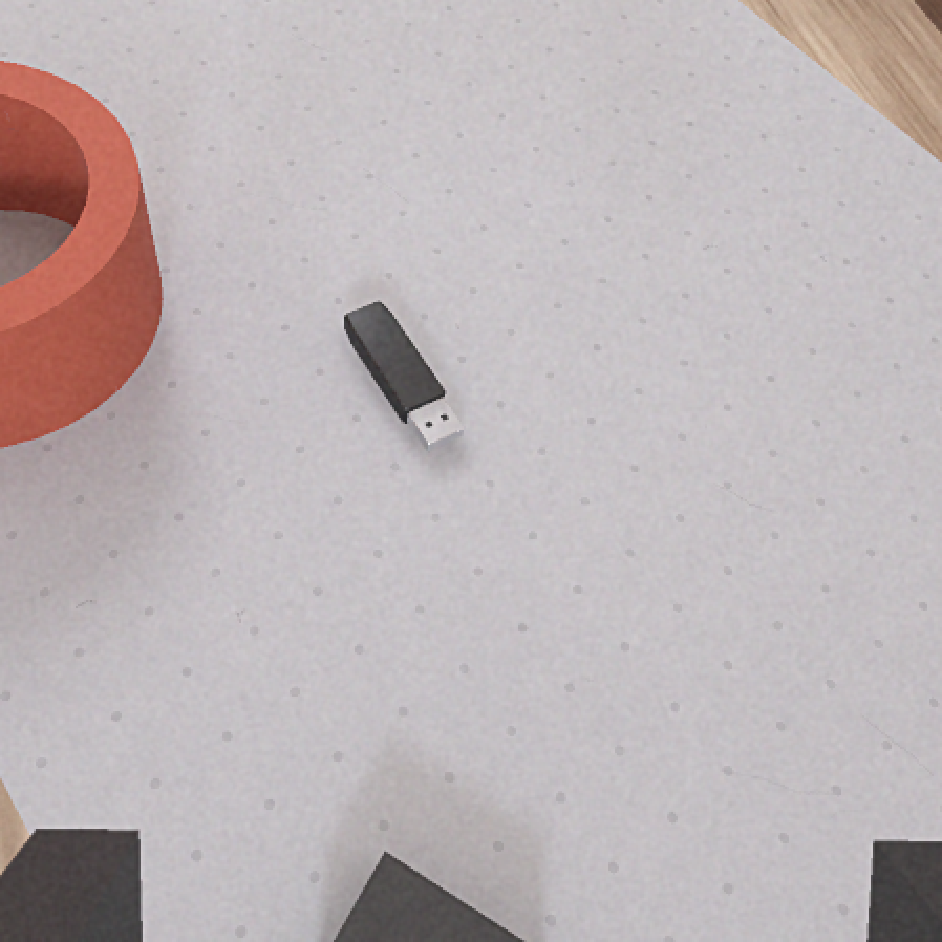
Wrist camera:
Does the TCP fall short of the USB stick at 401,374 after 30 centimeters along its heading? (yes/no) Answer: No.
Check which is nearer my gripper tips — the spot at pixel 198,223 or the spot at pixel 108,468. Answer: The spot at pixel 108,468.
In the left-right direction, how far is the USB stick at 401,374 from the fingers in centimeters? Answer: Left by 1.8 centimeters.
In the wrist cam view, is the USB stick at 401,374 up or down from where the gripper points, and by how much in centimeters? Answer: Up by 6.0 centimeters.
